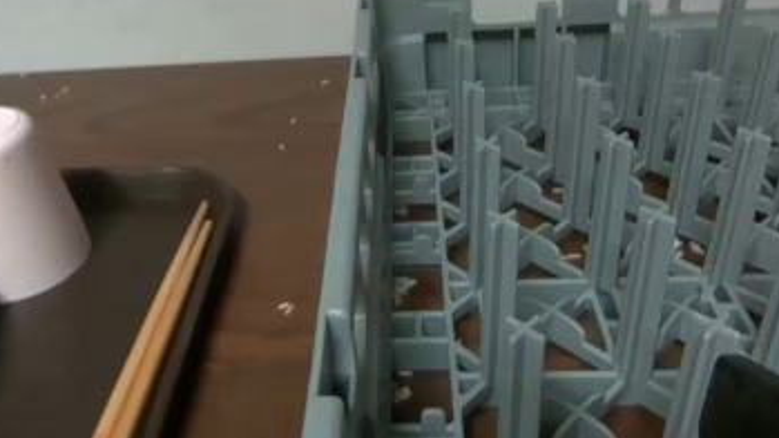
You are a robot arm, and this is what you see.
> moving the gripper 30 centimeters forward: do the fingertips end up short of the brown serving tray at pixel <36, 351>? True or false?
false
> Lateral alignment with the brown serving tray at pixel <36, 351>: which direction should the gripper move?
left
